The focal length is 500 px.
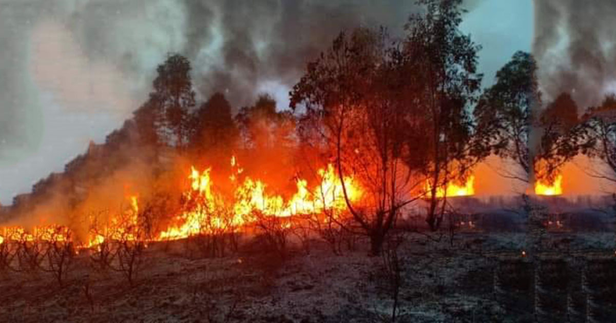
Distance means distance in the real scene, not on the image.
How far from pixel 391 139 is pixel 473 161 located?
13536mm

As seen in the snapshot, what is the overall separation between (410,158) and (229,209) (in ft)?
23.8

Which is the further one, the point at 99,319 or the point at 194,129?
the point at 194,129

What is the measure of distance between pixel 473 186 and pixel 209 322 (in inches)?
943

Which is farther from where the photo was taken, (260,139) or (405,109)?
(260,139)

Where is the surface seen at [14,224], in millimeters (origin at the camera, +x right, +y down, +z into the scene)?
(-18917, 4081, 32031)

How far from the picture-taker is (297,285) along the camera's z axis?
11.8m

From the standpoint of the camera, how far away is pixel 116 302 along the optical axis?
1145 cm

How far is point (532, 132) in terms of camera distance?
26469mm

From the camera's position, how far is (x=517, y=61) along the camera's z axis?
27141mm

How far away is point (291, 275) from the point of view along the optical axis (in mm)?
12609

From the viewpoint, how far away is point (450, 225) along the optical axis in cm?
1583

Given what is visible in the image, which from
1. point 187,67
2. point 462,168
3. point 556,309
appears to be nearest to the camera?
point 556,309

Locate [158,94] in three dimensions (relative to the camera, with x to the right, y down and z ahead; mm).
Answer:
(-11603, -5252, 38719)

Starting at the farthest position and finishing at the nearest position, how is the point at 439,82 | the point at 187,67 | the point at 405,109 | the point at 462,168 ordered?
the point at 187,67
the point at 462,168
the point at 439,82
the point at 405,109

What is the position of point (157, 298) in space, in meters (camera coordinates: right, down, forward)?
(-3.47, 3.16, 11.46)

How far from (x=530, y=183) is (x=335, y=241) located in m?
15.7

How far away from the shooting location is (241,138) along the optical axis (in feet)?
125

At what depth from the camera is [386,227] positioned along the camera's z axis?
13.9 metres

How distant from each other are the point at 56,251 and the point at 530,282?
13360 mm

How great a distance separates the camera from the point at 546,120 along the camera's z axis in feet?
84.4

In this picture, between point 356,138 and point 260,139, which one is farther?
point 260,139

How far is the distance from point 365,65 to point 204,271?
7.35 m
